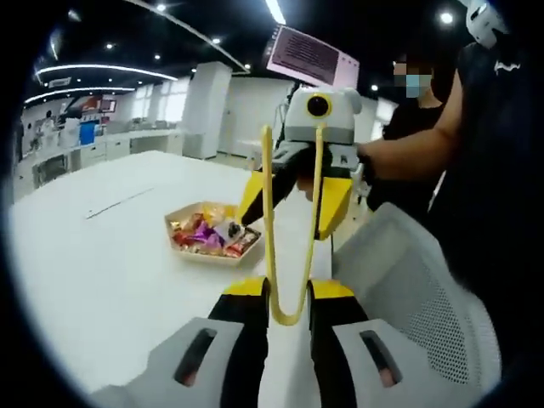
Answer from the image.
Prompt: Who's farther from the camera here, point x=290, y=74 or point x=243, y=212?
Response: point x=290, y=74

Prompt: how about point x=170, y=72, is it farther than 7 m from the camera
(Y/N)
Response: N

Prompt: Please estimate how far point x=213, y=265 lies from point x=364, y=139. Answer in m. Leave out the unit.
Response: 4.84

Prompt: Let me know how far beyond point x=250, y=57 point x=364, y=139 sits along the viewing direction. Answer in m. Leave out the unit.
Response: 1.05

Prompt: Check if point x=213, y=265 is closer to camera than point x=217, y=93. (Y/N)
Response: Y

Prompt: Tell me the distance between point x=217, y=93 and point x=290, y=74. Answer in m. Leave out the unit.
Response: 3.84

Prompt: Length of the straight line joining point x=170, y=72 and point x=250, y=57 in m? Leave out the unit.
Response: 2.80

